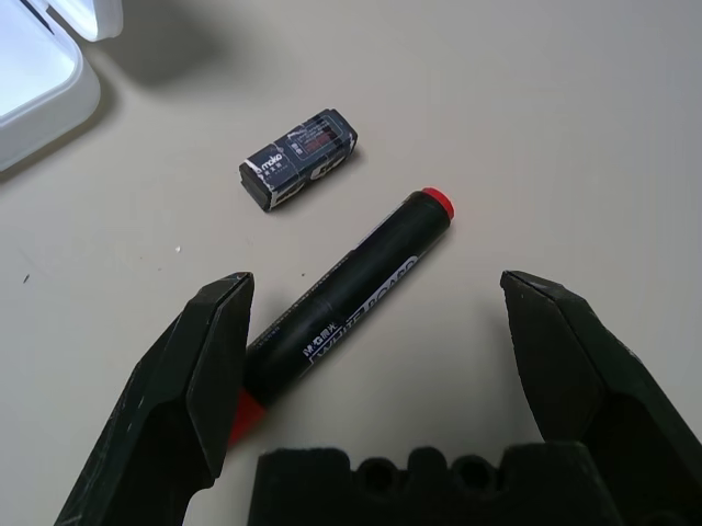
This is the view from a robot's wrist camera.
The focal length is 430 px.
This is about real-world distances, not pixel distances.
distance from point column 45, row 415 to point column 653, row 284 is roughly 21.0 cm
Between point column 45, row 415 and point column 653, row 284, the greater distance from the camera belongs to point column 653, row 284.
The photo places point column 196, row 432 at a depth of 8.0 cm.
